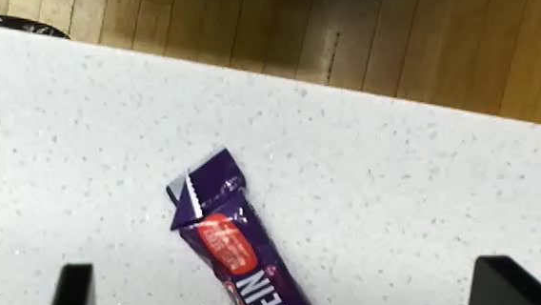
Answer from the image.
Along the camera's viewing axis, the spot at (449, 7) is 1.3 m out.
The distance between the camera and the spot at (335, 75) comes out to 1.3 m.
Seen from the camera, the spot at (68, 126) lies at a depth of 0.4 m.
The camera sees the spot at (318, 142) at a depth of 0.4 m.
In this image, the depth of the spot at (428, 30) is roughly 1.3 m.
